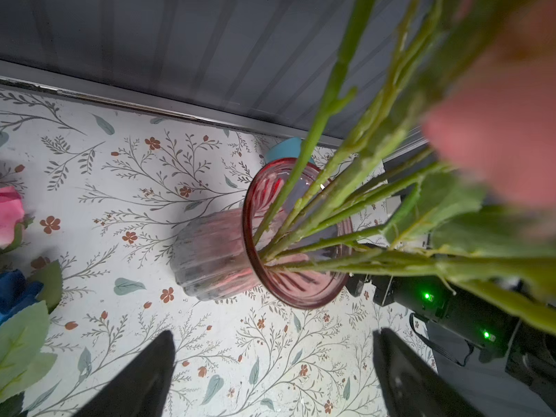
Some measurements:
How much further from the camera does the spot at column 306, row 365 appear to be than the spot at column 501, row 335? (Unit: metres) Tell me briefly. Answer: Roughly 0.147 m.
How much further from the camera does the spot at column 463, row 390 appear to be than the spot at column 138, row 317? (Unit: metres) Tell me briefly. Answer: Roughly 0.325 m.
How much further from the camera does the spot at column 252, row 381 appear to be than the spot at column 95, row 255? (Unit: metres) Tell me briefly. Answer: Roughly 0.065 m.
